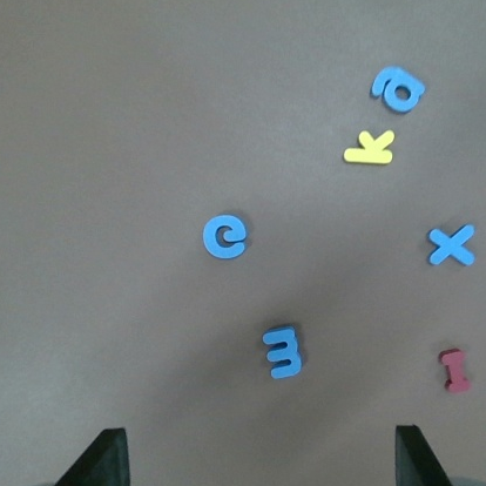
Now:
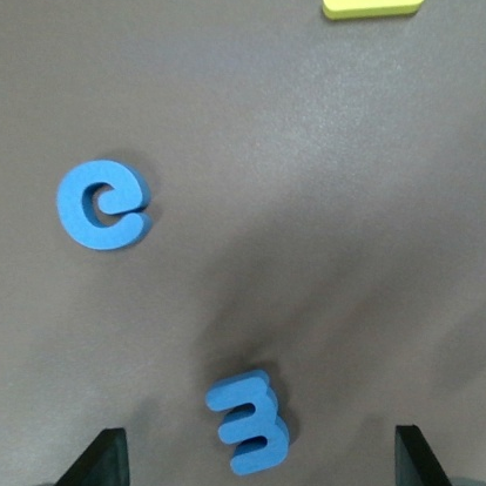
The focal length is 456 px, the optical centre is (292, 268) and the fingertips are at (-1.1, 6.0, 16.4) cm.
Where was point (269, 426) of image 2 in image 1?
[293, 354]
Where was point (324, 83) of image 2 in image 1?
[339, 190]
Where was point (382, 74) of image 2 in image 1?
[368, 189]
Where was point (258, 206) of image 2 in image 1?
[301, 245]
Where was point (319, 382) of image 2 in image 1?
[320, 336]
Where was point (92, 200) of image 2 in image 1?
[220, 233]
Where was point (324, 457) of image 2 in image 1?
[318, 375]
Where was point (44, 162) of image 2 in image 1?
[198, 211]
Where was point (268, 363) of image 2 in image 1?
[296, 323]
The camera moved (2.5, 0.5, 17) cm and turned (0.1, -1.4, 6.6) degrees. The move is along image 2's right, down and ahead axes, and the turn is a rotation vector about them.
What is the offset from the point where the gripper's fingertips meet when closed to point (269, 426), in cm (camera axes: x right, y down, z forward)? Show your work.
In image 1: (293, 354)
Lens distortion: small
With the camera's turn undone = (293, 354) rotated by (-0.1, 1.4, -6.6) degrees = (314, 354)
Disparity in y = 354 - 426 = -72 px
Pixels from centre = 354 - 268 = 86 px
Depth = (focal length × move down - pixels from centre × move ahead) / disparity = (456 × 0.5 - 86 × 17) / (-72) = (228 - 1462) / (-72) = -1234 / (-72) = 17.1 cm
Right of the camera = (x - centre x) × depth / focal length = (269 - 292) × 17.1 / 456 = -0.9 cm
Down from the camera = (y - centre y) × depth / focal length = (426 - 268) × 17.1 / 456 = 5.9 cm
Offset = (right, down, depth) - fingertips = (-0.9, 5.9, 17.1) - (-1.1, 6.0, 16.4) = (0.2, -0.1, 0.7) cm
Between the fingers? maybe
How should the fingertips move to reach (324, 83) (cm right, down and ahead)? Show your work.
In image 1: (339, 190)
Lens distortion: small
With the camera's turn undone = (339, 190) rotated by (-0.1, 1.4, -6.6) degrees = (341, 185)
Disparity in y = 185 - 83 = 102 px
Pixels from centre = 185 - 268 = -83 px
Depth = (focal length × move down - pixels from centre × move ahead) / disparity = (456 × 0.5 - (-83) × 17) / 102 = (228 - (-1411)) / 102 = 1639 / 102 = 16.1 cm
Right of the camera = (x - centre x) × depth / focal length = (324 - 292) × 16.1 / 456 = 1.1 cm
Down from the camera = (y - centre y) × depth / focal length = (83 - 268) × 16.1 / 456 = -6.5 cm
Offset = (right, down, depth) - fingertips = (1.1, -6.5, 16.1) - (-1.1, 6.0, 16.4) = (2.2, -12.5, -0.3) cm
Between the fingers? no
